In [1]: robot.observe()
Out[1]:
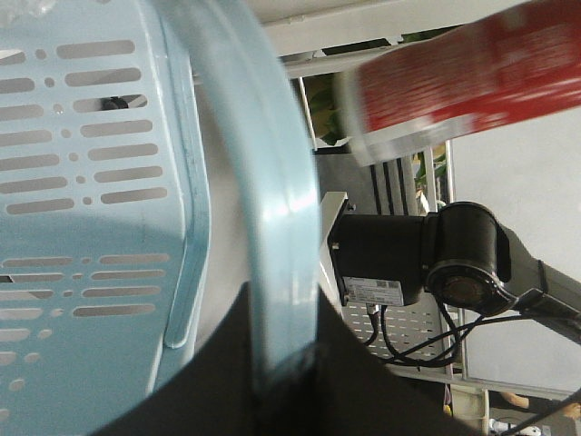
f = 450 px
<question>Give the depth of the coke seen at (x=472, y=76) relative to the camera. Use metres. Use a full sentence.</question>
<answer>The depth at the coke seen at (x=472, y=76) is 0.205 meters.</answer>
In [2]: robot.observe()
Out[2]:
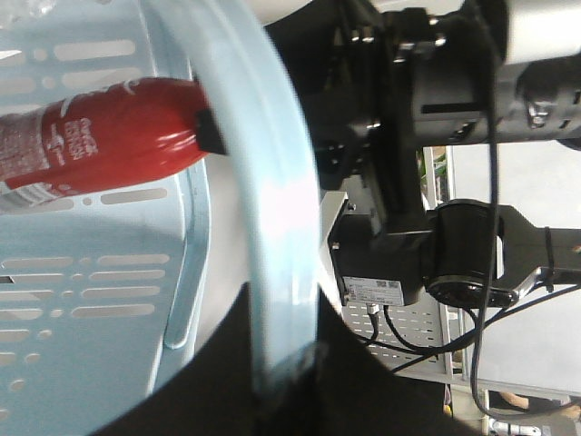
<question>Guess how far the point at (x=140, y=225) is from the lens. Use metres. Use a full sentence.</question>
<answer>The image puts the point at (x=140, y=225) at a depth of 0.292 meters.</answer>
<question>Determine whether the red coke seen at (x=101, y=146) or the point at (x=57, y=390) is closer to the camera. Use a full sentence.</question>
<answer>Of the red coke seen at (x=101, y=146) and the point at (x=57, y=390), the one in front from the camera's view is the red coke seen at (x=101, y=146).</answer>
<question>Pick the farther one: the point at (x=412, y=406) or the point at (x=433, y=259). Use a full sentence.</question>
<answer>Measured from the camera, the farther of the point at (x=412, y=406) and the point at (x=433, y=259) is the point at (x=433, y=259).</answer>
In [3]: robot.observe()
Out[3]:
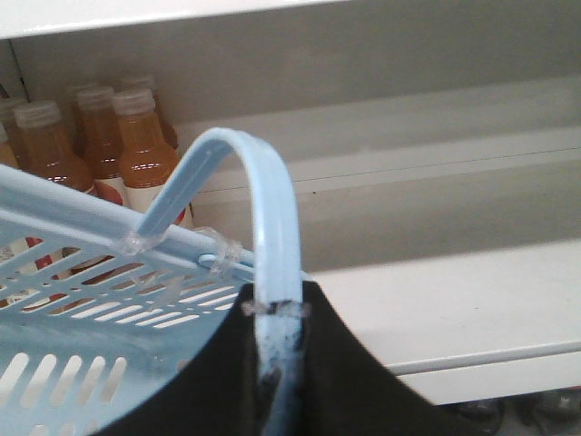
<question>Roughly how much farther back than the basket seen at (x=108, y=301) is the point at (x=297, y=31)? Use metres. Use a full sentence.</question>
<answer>Depth-wise, the point at (x=297, y=31) exceeds the basket seen at (x=108, y=301) by 0.323 meters.</answer>
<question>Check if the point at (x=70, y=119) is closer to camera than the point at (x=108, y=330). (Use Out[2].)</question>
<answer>yes</answer>
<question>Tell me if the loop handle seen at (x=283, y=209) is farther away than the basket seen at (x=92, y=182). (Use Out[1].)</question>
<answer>no</answer>
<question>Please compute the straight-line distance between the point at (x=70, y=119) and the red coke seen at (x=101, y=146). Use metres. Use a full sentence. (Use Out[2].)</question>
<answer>The real-world distance between the point at (x=70, y=119) and the red coke seen at (x=101, y=146) is approximately 0.017 meters.</answer>
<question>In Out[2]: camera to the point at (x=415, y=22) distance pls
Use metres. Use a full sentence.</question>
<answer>The point at (x=415, y=22) sits 0.200 meters from the camera.</answer>
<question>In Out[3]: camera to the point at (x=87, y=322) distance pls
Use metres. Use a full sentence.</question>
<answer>The estimated depth of the point at (x=87, y=322) from the camera is 0.278 meters.</answer>
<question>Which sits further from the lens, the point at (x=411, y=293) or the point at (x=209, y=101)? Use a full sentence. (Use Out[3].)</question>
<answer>Looking at the point at (x=209, y=101) and the point at (x=411, y=293), the one further back is the point at (x=209, y=101).</answer>
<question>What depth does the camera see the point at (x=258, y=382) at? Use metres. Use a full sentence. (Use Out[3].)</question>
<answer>In camera coordinates, the point at (x=258, y=382) has a depth of 0.078 meters.</answer>
